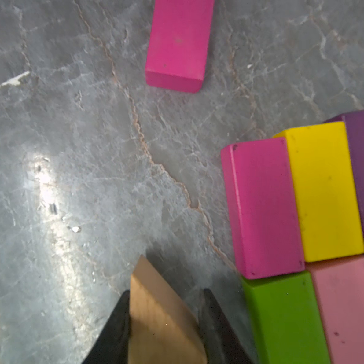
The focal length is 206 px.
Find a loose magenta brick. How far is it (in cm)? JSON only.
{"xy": [176, 44], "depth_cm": 9.9}
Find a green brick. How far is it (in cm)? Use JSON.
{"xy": [284, 317], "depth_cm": 9.5}
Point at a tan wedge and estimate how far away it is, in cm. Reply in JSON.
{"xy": [161, 321], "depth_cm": 7.6}
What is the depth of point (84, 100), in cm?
11.1
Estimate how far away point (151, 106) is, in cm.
11.2
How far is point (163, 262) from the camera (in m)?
0.108
